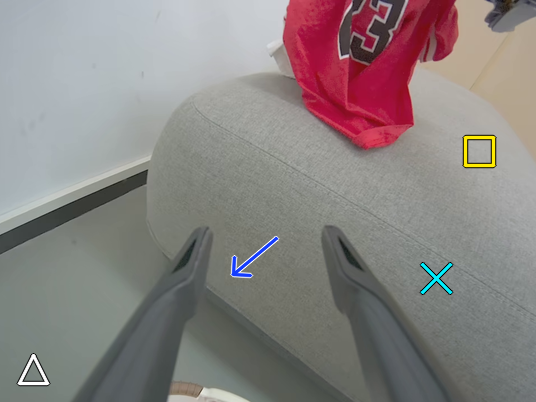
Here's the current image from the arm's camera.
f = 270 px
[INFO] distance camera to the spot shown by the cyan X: 23.9 cm
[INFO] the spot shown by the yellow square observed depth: 36.2 cm
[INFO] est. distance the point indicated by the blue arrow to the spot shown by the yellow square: 35.9 cm
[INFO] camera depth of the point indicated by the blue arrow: 33.4 cm
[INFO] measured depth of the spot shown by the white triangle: 32.9 cm
